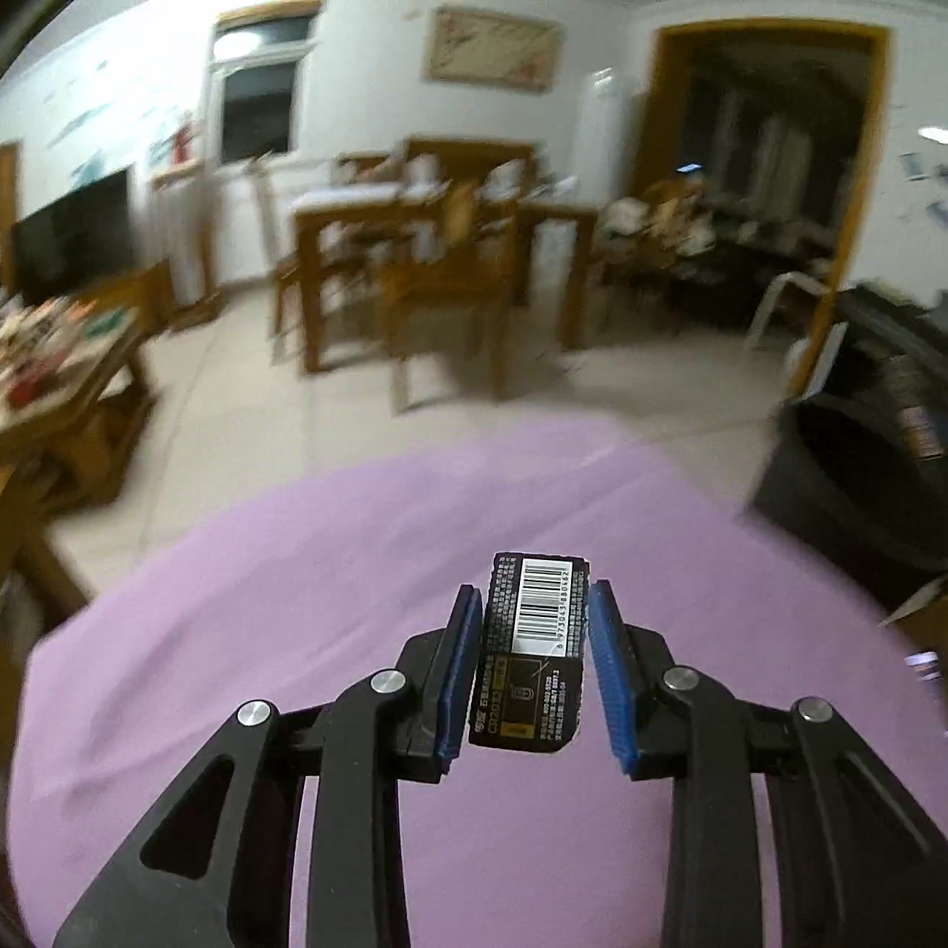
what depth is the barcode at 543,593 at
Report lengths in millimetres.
about 121 millimetres

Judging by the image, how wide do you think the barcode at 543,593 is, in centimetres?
about 1.4 centimetres

